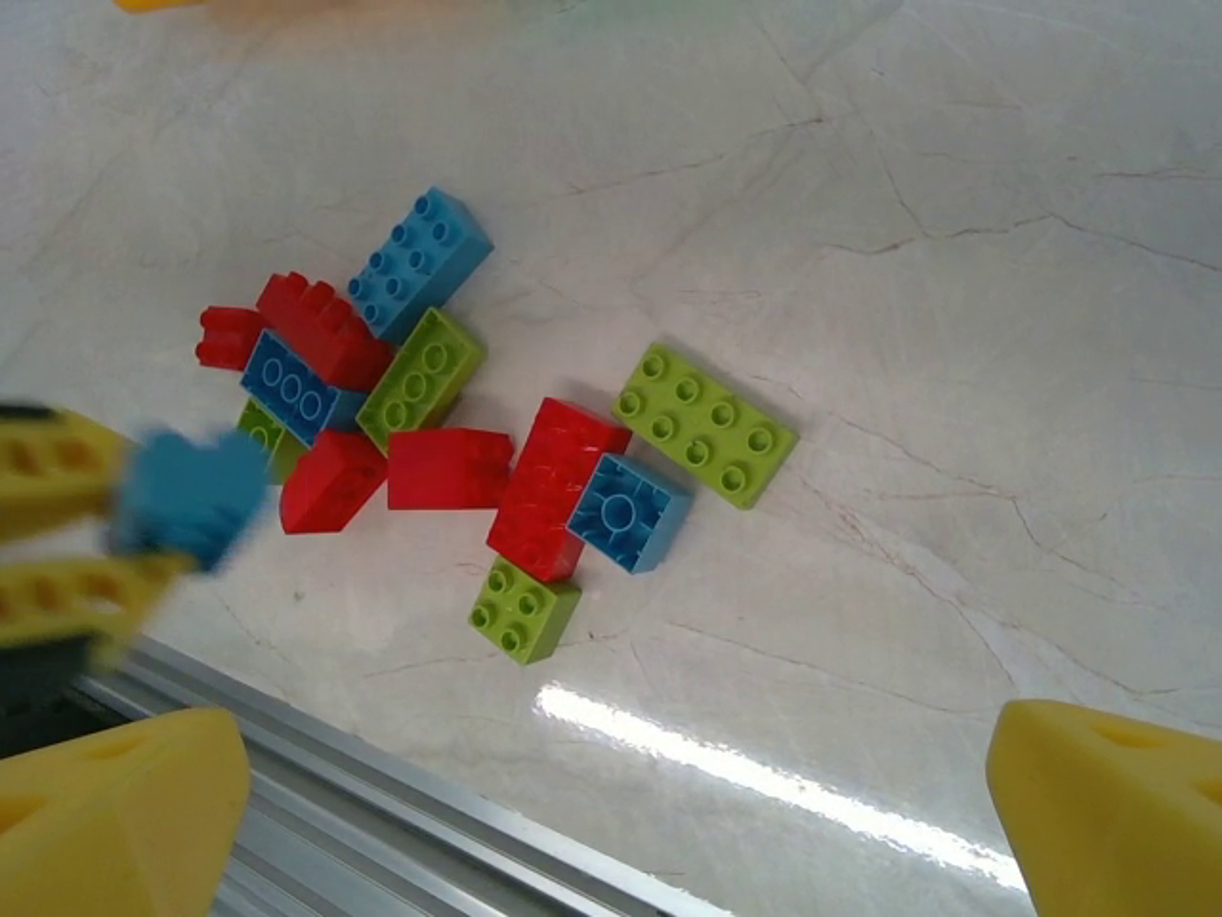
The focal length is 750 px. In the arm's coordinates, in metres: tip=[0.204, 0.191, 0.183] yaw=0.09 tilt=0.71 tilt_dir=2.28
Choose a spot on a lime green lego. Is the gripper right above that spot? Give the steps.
Lime green lego: at (673, 402)
Spot straight below the gripper: (849, 613)
Offset right in the image ≈ -0.057 m
Offset up in the image ≈ 0.073 m
Image right, in the arm's axes = (cos(yaw), sin(yaw)) = (cos(0.09), sin(0.09)) = (0.996, 0.090)
Image up, in the arm's axes = (-sin(yaw), cos(yaw)) = (-0.090, 0.996)
Move = offset right × image right + offset up × image up = -0.057 × (0.996, 0.090) + 0.073 × (-0.090, 0.996) = (-0.063, 0.068) m
Target = tip + move = (0.204, 0.191) + (-0.063, 0.068) = (0.141, 0.259) m
Distance to move = √((-0.063)² + 0.068²) = 0.093 m
Lined up (within 0.02 m)? 0.093 ≥ 0.02, so no
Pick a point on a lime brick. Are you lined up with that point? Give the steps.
Lime brick: at (524, 612)
Spot straight below the gripper: (849, 613)
Offset right in the image ≈ -0.115 m
Offset up in the image ≈ -0.003 m
Image right, in the arm's axes = (cos(yaw), sin(yaw)) = (cos(0.09), sin(0.09)) = (0.996, 0.090)
Image up, in the arm's axes = (-sin(yaw), cos(yaw)) = (-0.090, 0.996)
Move = offset right × image right + offset up × image up = -0.115 × (0.996, 0.090) + (-0.003) × (-0.090, 0.996) = (-0.114, -0.013) m
Target = tip + move = (0.204, 0.191) + (-0.114, -0.013) = (0.090, 0.178) m
Distance to move = √((-0.114)² + (-0.013)²) = 0.115 m
Lined up (within 0.02 m)? 0.115 ≥ 0.02, so no
